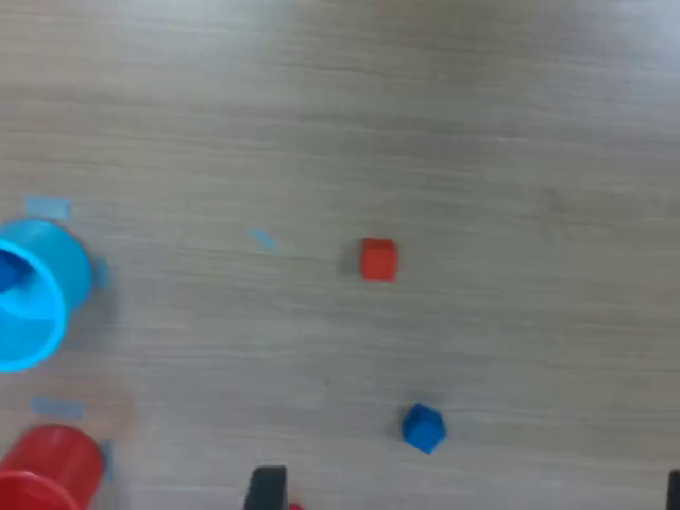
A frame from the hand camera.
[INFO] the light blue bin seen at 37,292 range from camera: 50.4cm
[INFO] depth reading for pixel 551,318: 52.4cm
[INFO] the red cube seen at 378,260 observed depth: 47.7cm
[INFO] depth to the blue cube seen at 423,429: 53.1cm
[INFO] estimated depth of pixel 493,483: 58.2cm
